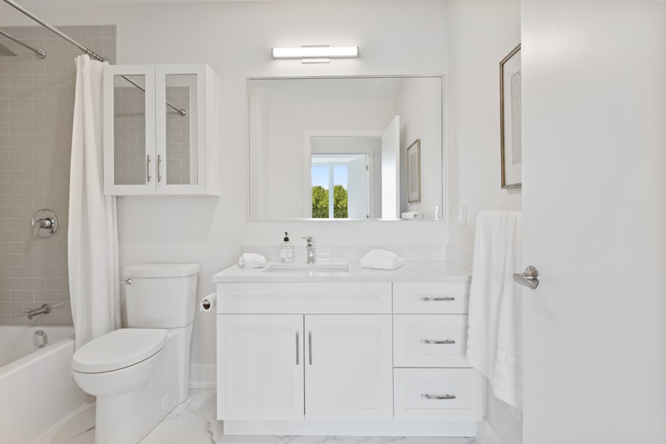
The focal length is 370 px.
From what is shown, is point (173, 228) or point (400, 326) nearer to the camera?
point (400, 326)

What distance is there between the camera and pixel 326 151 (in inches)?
93.8

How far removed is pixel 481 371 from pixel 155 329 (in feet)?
5.51

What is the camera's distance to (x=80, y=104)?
2154 millimetres

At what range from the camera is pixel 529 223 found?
1.03m

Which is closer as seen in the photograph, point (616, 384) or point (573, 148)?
point (616, 384)

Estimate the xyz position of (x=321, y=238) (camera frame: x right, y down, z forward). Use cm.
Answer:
(-8, 11, 241)

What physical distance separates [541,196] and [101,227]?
7.39 feet

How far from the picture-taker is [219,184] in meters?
2.38

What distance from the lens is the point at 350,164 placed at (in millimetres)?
2385

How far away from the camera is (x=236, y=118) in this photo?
7.88 feet

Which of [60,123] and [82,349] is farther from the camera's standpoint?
[60,123]

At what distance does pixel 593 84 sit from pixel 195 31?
2.37m

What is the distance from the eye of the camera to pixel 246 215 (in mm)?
2406

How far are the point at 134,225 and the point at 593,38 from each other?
2.49 metres

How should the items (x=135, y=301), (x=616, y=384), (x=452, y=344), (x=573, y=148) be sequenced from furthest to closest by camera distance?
(x=135, y=301) > (x=452, y=344) > (x=573, y=148) > (x=616, y=384)

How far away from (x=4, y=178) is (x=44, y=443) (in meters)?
1.63

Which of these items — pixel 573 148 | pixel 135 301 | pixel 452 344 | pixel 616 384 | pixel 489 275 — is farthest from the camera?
pixel 135 301

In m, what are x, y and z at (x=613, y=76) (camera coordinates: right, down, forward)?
(0.53, -0.27, 0.70)

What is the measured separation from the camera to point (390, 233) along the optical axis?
2.42m

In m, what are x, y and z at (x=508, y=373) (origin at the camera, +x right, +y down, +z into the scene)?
(0.61, 0.53, 1.30)

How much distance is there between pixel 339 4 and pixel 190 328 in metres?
2.23

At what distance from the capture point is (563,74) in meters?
0.86
